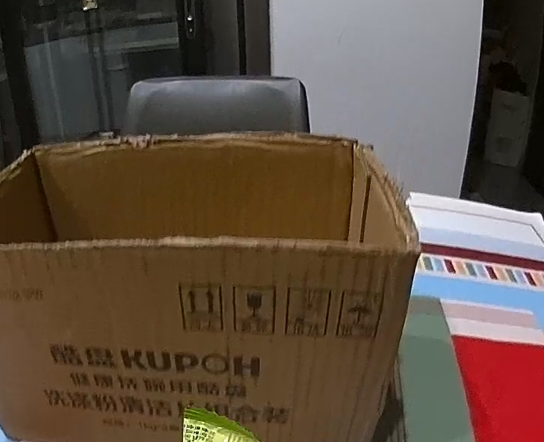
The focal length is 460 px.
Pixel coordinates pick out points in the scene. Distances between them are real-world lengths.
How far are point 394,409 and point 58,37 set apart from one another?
1574 millimetres

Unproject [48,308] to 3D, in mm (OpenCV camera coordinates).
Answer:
(-97, 35, 182)

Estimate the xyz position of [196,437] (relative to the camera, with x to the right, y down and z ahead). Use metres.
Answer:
(-0.018, 0.053, 0.103)

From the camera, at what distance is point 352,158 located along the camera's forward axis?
0.296m

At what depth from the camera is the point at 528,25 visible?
9.320 feet

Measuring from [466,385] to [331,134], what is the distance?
109.9 centimetres

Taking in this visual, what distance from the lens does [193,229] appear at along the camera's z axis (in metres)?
0.324

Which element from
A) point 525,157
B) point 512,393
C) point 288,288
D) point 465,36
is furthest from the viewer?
point 525,157

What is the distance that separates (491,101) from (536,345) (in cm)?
320.4

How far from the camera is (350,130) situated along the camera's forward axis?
1.329m

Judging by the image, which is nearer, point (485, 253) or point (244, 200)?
point (244, 200)

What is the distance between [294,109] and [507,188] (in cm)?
250.0

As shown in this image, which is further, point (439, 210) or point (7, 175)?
point (439, 210)

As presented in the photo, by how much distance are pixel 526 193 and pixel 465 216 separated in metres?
2.683

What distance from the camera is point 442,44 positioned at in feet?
3.867

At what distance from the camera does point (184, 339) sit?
0.615 ft

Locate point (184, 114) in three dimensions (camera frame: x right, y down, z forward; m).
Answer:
(-0.166, -0.217, 0.889)

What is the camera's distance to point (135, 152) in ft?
0.982

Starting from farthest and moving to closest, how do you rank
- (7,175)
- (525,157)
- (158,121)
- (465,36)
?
(525,157)
(465,36)
(158,121)
(7,175)

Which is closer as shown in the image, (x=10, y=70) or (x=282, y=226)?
(x=282, y=226)

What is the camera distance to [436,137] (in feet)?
4.264

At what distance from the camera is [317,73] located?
1.267 m

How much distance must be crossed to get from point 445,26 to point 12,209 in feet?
4.034
